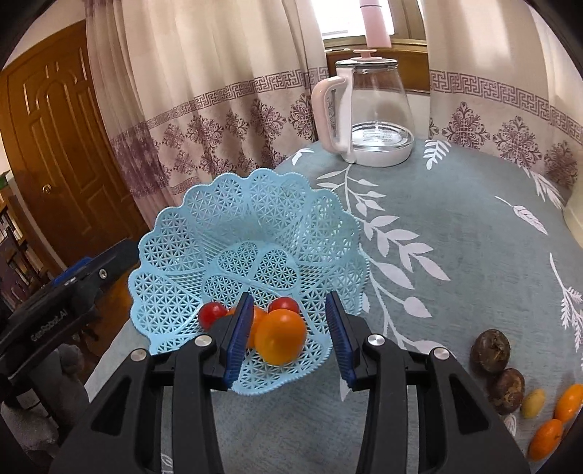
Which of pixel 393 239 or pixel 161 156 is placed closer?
pixel 393 239

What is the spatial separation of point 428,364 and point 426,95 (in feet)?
1.913

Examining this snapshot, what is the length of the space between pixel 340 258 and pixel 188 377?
16.3 centimetres

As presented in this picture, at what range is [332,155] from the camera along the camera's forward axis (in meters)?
0.415

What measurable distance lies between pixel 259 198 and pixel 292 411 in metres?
0.222

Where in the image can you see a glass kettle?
(364,113)

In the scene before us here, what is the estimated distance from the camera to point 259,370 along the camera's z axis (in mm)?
136

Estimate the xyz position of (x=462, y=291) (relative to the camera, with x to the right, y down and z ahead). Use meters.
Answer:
(0.169, 0.050, 0.167)

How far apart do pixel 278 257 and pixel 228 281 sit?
0.198 ft

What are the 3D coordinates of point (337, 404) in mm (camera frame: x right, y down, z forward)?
(35, 122, 132)

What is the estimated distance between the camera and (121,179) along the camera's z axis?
1.269m

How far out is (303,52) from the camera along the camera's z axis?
0.435m

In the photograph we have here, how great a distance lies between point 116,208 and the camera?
130.0 cm

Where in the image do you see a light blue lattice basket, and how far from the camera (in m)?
(233, 226), 0.264 m

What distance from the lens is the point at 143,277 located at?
7.31 inches

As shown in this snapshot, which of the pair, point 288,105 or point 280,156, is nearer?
point 288,105

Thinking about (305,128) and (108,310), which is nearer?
(305,128)

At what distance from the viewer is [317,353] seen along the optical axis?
0.131m

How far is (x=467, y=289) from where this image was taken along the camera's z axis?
166mm
